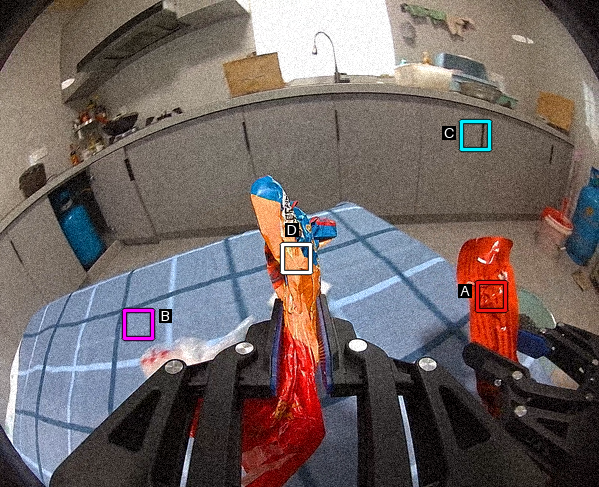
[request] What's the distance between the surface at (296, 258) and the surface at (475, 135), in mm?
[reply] 1339 mm
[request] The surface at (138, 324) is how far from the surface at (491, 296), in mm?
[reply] 401 mm
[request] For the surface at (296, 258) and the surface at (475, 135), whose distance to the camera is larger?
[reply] The surface at (475, 135)
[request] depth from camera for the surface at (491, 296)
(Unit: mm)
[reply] 111 mm
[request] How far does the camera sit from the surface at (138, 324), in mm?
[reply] 266 mm
